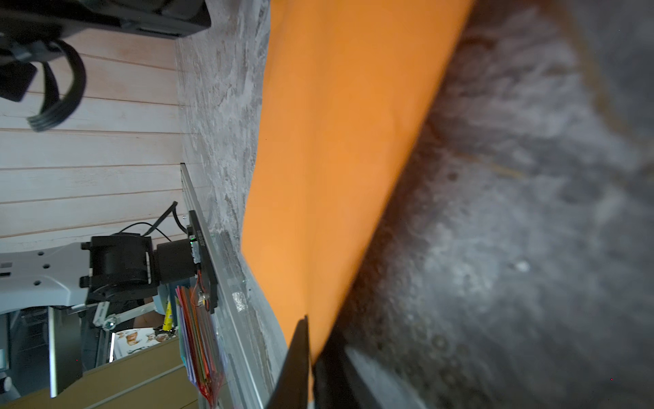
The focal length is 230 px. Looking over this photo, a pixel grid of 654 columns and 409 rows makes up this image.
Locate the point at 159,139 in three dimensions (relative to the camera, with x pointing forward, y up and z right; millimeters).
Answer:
(552, 139, -374)

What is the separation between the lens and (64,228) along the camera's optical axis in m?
0.531

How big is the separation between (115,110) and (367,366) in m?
0.652

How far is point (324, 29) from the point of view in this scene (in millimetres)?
65

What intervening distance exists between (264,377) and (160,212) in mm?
694

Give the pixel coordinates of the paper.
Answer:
[336,141]

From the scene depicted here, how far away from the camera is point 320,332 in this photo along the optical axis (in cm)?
8.4

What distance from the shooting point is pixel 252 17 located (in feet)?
0.386

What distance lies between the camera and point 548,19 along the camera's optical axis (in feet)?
0.110

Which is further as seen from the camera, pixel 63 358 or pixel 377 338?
pixel 63 358

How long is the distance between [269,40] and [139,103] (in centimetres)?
56.3

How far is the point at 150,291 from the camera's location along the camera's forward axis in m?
0.320

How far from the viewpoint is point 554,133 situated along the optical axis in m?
0.035

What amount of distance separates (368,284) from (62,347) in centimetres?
116.9

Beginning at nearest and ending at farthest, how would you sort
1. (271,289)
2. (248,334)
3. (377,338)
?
1. (377,338)
2. (271,289)
3. (248,334)

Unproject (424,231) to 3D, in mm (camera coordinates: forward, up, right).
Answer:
(53, -6, 25)

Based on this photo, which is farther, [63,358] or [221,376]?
[63,358]

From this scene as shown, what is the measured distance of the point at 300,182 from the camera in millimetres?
93
